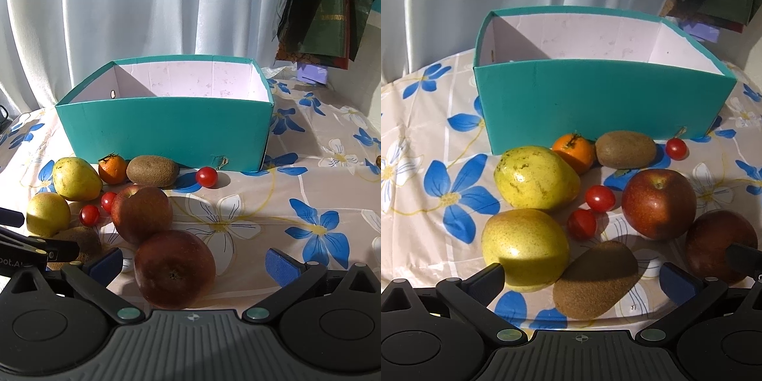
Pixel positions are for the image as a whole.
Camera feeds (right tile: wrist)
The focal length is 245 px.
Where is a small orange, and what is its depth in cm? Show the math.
Position in the image: (575, 152)
Endpoints: (561, 136), (592, 166)
Size in the image = sqrt((592 - 561)^2 + (166 - 136)^2) = 43 px
Real size: about 4.1 cm
Distance = focal length * real size / size in the image = 245 * 4.1 / 43 = 23.4 cm
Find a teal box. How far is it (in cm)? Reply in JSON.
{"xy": [603, 105], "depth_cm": 21.9}
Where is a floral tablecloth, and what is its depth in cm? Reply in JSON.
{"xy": [418, 218], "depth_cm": 20.1}
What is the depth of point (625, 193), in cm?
20.8
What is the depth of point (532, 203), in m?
0.19
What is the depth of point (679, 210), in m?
0.18
